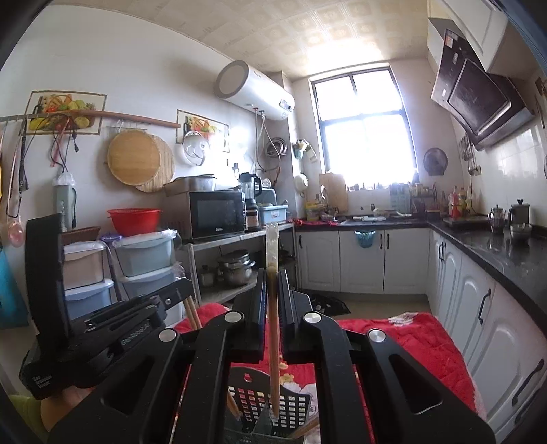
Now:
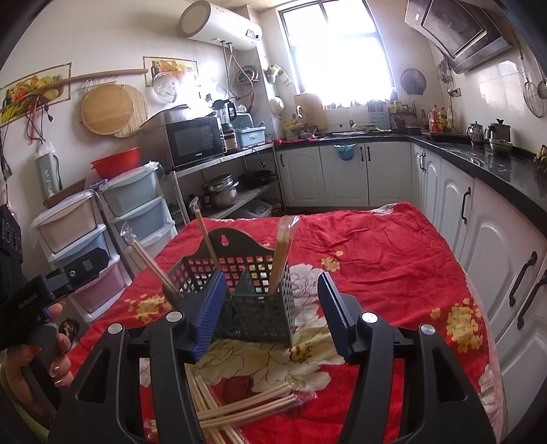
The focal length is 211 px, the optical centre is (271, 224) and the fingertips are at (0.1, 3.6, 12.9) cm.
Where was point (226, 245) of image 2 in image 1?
[249, 381]
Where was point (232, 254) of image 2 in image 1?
[253, 389]
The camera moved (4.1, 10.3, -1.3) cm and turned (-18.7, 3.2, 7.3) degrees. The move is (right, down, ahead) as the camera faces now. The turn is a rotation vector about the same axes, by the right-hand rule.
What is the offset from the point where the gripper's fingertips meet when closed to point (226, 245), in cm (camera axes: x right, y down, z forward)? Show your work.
In image 1: (249, 381)
Lens distortion: too large to triangulate
Depth: about 29.7 cm
Right of the camera: about -6.5 cm
Down from the camera: about 3.0 cm
Offset = (right, down, depth) - fingertips = (-6.5, 3.0, 29.7) - (0.1, 3.6, 12.9) = (-6.6, -0.6, 16.8) cm
Between the fingers? no
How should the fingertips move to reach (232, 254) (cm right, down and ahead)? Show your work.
In image 1: (253, 389)
Lens distortion: too large to triangulate
Depth: about 29.8 cm
Right of the camera = (x - centre x) * depth / focal length = (232 - 271) * 29.8 / 211 = -5.5 cm
Down from the camera = (y - centre y) * depth / focal length = (254 - 224) * 29.8 / 211 = 4.2 cm
Offset = (right, down, depth) - fingertips = (-5.5, 4.2, 29.8) - (0.1, 3.6, 12.9) = (-5.6, 0.6, 16.9) cm
Between the fingers? no
